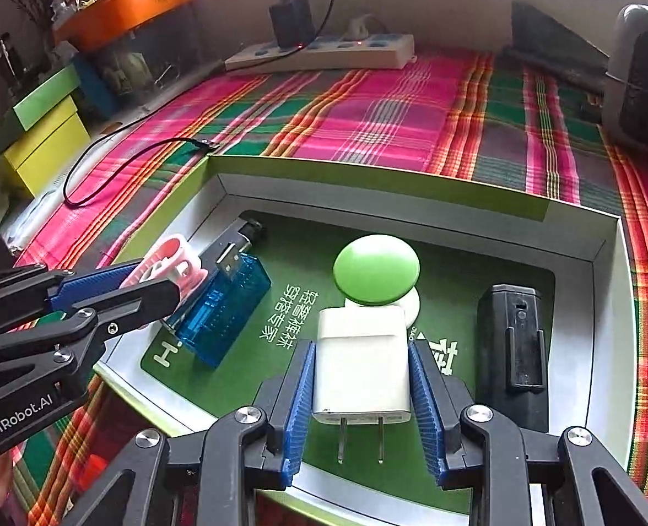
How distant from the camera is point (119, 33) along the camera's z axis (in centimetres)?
36.6

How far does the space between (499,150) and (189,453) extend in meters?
0.25

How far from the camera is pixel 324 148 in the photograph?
247 mm

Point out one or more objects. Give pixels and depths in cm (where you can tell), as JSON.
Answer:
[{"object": "green-topped knob", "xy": [376, 270], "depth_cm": 12.9}, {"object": "white plug adapter", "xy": [361, 363], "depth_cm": 11.0}, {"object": "orange tray", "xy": [129, 0]}]

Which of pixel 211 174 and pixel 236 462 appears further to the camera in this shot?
pixel 211 174

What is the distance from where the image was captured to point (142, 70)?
446 millimetres

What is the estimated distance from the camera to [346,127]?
0.26 m

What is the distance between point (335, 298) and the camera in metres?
0.16

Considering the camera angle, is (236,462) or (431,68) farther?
(431,68)

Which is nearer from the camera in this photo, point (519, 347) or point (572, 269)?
point (519, 347)

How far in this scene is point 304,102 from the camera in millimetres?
304

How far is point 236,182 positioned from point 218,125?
0.14m

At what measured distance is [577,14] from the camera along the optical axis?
23.6 cm

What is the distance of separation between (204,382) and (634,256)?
0.25 metres

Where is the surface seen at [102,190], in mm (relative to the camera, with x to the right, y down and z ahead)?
(-243, -77, 305)

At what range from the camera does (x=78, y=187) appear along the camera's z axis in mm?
335

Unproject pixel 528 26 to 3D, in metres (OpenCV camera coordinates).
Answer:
(0.239, -0.293, 0.282)

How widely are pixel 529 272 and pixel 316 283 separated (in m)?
0.11
